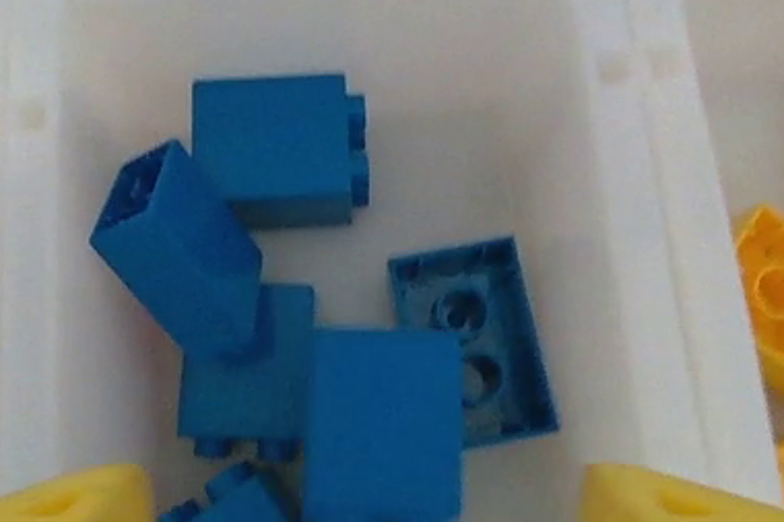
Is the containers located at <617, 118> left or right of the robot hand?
right
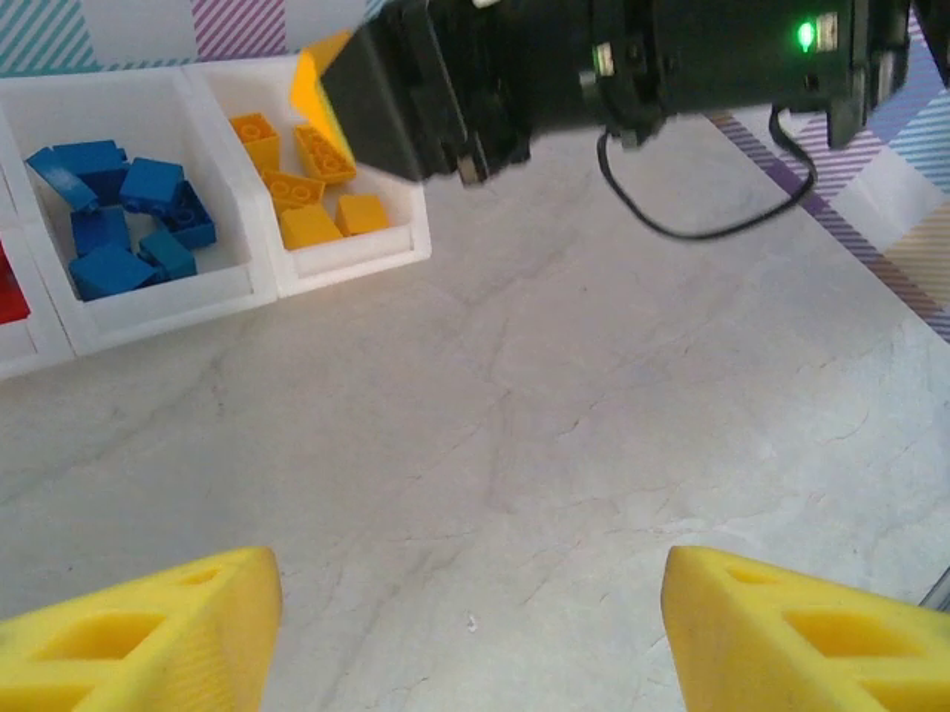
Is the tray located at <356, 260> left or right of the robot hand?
left
